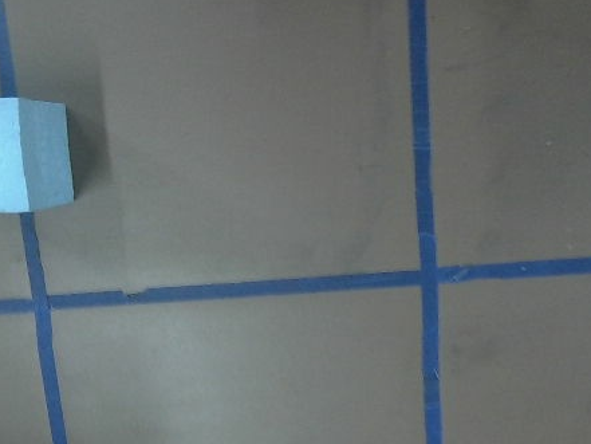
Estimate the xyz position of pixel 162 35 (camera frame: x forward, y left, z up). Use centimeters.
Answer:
(36.7, 7.7, 10.7)

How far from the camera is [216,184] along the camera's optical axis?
37.7cm

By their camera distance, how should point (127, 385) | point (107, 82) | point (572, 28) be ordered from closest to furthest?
point (572, 28)
point (107, 82)
point (127, 385)

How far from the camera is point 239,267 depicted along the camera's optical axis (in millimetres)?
383

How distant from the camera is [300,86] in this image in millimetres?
365

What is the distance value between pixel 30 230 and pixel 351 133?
8.18 inches

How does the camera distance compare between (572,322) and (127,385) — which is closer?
(572,322)

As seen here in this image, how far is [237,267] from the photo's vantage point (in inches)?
15.06

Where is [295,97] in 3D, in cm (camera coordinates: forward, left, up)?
(36.6, 0.0, 7.2)

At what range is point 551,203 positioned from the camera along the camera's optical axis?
1.195 ft

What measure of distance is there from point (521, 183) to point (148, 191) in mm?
221

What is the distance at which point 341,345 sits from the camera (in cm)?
38.5

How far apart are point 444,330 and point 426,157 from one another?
105 millimetres

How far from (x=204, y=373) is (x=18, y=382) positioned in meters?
0.125

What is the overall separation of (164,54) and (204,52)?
2.4 cm

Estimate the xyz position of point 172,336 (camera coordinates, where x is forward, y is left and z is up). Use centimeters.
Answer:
(39.2, 7.8, -7.2)

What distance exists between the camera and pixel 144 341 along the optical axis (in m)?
0.394

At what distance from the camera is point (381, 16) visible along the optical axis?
1.171ft

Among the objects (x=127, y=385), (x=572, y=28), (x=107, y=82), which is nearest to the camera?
(x=572, y=28)

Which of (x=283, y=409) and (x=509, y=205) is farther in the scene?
(x=283, y=409)

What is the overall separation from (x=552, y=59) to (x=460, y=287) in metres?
0.138

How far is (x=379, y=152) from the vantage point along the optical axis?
36.7cm
